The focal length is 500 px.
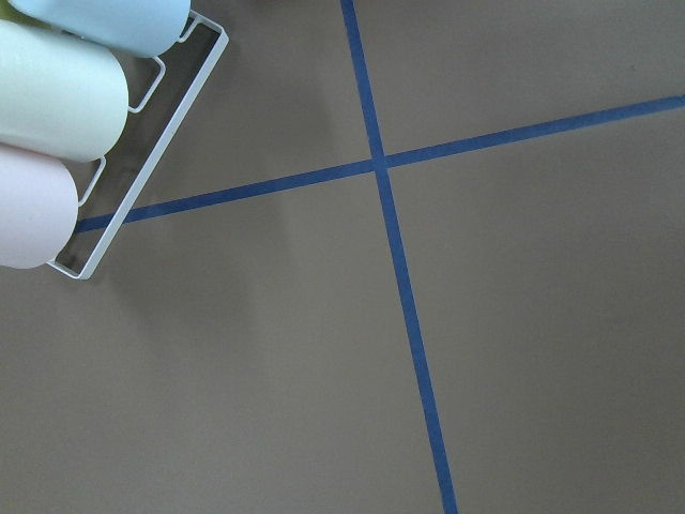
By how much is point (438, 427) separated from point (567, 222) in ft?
0.60

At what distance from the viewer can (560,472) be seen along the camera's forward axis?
0.37 meters

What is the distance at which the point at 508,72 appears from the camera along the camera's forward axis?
38.7 centimetres

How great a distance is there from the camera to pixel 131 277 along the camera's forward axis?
0.40 metres

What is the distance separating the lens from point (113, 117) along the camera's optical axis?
11.89 inches

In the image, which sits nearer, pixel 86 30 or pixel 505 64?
pixel 86 30

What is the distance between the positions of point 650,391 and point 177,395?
0.36m

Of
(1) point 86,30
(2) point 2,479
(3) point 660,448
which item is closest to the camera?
(1) point 86,30

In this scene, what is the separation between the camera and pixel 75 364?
0.40 m

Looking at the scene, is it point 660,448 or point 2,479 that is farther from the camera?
point 2,479

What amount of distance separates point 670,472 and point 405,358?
21.1cm

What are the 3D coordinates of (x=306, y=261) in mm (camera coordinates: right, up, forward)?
(-28, -1, 389)

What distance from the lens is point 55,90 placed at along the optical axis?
27.0cm

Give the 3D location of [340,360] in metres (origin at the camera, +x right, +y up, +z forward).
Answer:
(-0.002, -0.077, 0.383)

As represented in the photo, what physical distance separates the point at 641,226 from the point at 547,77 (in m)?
0.13

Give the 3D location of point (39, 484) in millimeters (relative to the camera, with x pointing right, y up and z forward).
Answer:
(-240, -178, 391)

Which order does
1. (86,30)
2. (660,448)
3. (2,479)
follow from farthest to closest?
(2,479), (660,448), (86,30)

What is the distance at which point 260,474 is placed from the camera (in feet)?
1.25

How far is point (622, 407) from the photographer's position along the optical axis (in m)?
0.37

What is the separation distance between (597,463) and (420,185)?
245mm

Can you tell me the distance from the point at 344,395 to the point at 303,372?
36 mm

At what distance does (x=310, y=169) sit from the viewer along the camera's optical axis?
392mm

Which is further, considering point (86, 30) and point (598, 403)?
point (598, 403)
